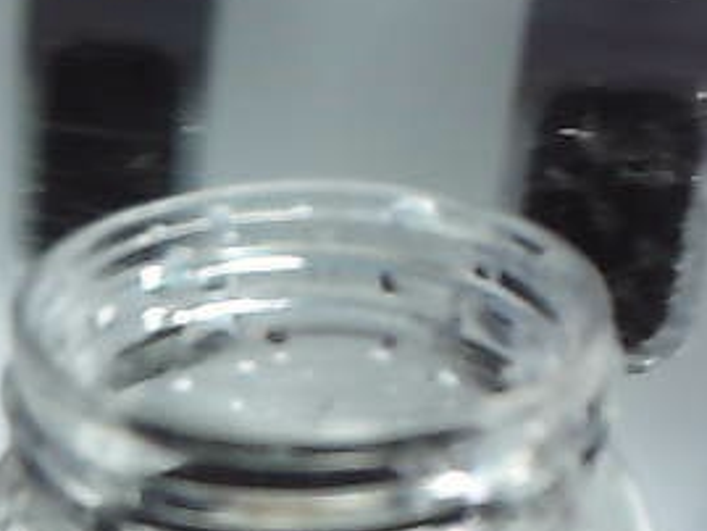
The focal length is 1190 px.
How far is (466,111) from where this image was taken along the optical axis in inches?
10.09

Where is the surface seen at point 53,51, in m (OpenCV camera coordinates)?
(-0.065, -0.046, 0.261)

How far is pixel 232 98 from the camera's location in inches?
10.44

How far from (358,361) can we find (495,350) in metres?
0.013

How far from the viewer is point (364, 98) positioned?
0.263 metres

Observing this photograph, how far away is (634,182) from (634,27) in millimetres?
30

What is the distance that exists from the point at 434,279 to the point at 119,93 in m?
0.166

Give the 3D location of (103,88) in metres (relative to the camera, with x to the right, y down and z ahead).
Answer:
(-0.054, -0.038, 0.261)

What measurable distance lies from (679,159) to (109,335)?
0.548 ft

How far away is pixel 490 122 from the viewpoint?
0.834ft

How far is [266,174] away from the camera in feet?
0.897

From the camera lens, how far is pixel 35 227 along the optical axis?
26.6 cm

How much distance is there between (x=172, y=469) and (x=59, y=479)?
11mm

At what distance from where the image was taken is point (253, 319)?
110 millimetres

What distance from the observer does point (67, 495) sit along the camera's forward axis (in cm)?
8.5

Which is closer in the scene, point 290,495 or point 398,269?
point 290,495

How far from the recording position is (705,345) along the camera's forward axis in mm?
275

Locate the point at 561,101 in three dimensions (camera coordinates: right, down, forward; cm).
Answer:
(4.1, -3.2, 24.2)

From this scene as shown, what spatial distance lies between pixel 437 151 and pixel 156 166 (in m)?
0.061
